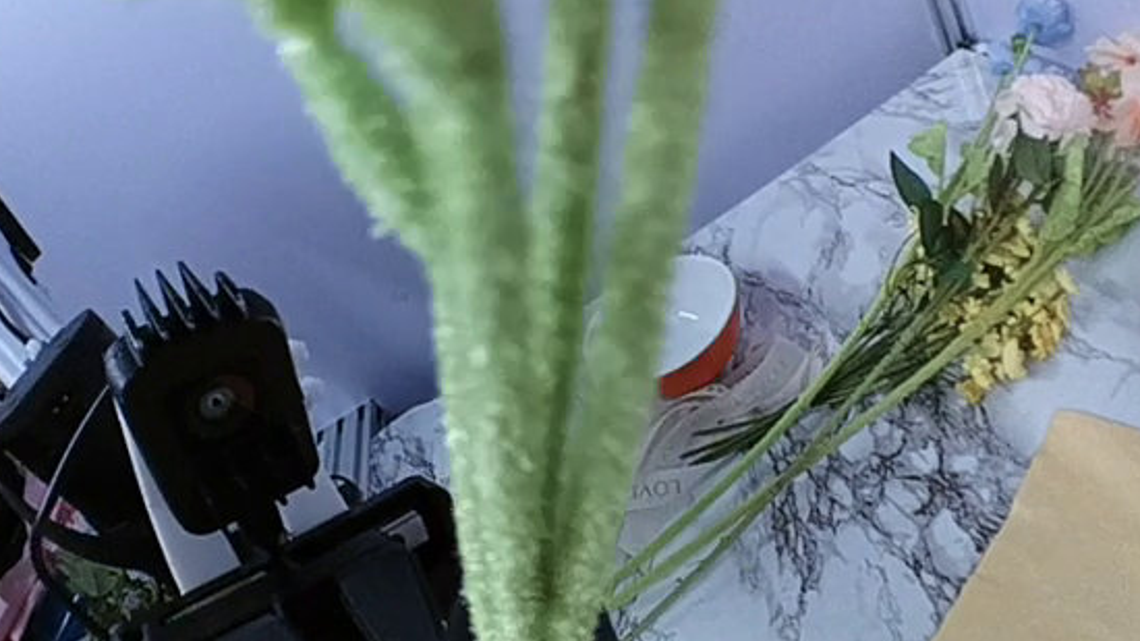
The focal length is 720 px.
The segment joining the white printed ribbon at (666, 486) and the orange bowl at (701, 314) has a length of 4.5 in.
